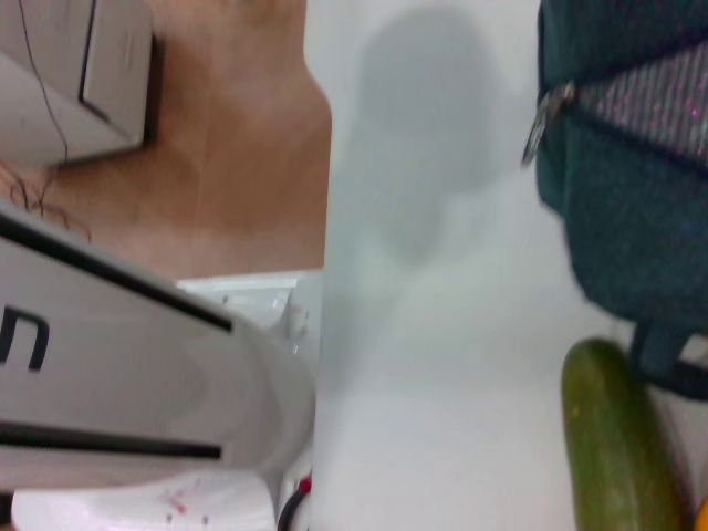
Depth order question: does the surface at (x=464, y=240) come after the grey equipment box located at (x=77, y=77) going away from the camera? No.
